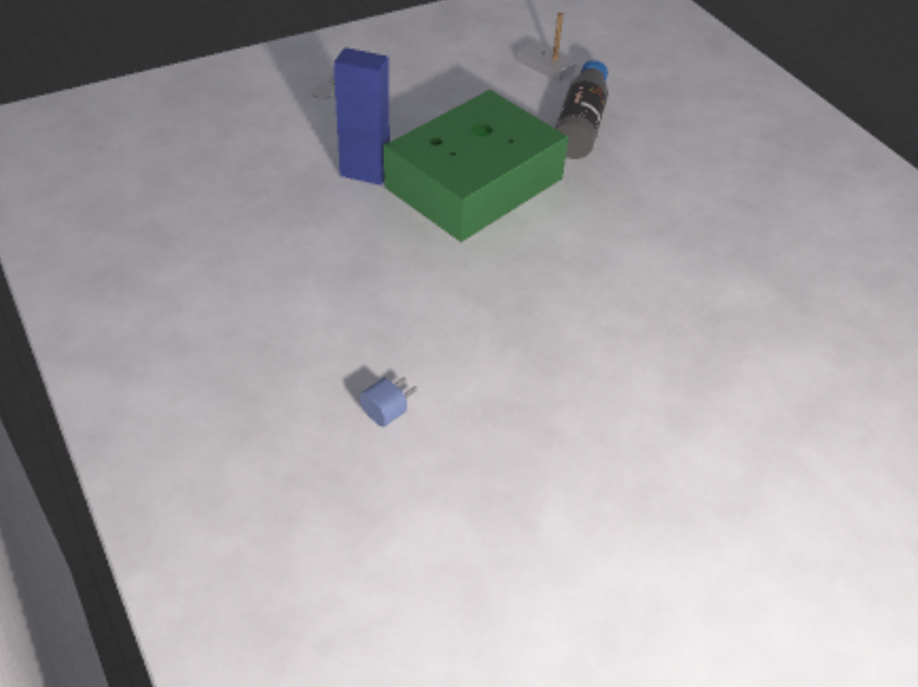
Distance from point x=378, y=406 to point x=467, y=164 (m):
0.28 m
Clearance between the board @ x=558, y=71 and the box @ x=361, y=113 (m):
0.25 m
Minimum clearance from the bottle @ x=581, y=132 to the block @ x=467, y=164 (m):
0.02 m
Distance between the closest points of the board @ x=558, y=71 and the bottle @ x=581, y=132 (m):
0.02 m
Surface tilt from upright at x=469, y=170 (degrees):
90°
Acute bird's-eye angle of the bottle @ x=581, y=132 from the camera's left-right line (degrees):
75°
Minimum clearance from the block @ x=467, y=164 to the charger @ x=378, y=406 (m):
0.19 m
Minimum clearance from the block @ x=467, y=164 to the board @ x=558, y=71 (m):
0.13 m
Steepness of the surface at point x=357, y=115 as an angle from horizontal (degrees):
90°
